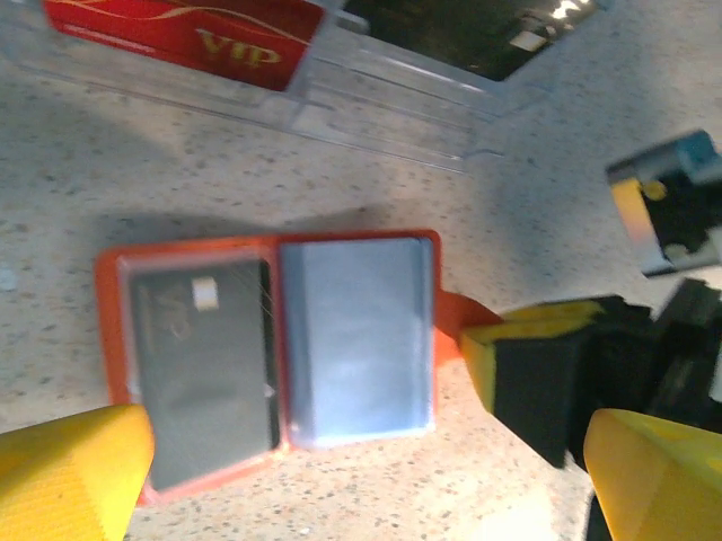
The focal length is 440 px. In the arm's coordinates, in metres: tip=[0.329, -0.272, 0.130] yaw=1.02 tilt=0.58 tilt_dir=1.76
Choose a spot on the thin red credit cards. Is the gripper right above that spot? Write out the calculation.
Thin red credit cards: at (192, 28)
Where the gripper would land: (262, 329)
Error right in the image ≈ -0.026 m
Error up in the image ≈ 0.113 m
Image right, in the arm's axes = (cos(yaw), sin(yaw)) = (cos(1.02), sin(1.02)) = (0.523, 0.852)
Image up, in the arm's axes = (-sin(yaw), cos(yaw)) = (-0.852, 0.523)
Move = error right × image right + error up × image up = -0.026 × (0.523, 0.852) + 0.113 × (-0.852, 0.523) = (-0.110, 0.037) m
Target = tip + move = (0.329, -0.272) + (-0.110, 0.037) = (0.219, -0.235) m
Length of the move = √((-0.110)² + 0.037²) = 0.116 m
Lined up (within 0.02 m)? 0.116 ≥ 0.02, so no
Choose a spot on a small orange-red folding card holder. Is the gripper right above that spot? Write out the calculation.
Small orange-red folding card holder: at (271, 349)
Where the gripper would land: (262, 329)
Error right in the image ≈ 0.004 m
Error up in the image ≈ -0.010 m
Image right, in the arm's axes = (cos(yaw), sin(yaw)) = (cos(1.02), sin(1.02)) = (0.523, 0.852)
Image up, in the arm's axes = (-sin(yaw), cos(yaw)) = (-0.852, 0.523)
Move = error right × image right + error up × image up = 0.004 × (0.523, 0.852) + (-0.010) × (-0.852, 0.523) = (0.011, -0.002) m
Target = tip + move = (0.329, -0.272) + (0.011, -0.002) = (0.340, -0.274) m
Length of the move = √(0.011² + (-0.002)²) = 0.011 m
Lined up (within 0.02 m)? 0.011 < 0.02, so yes
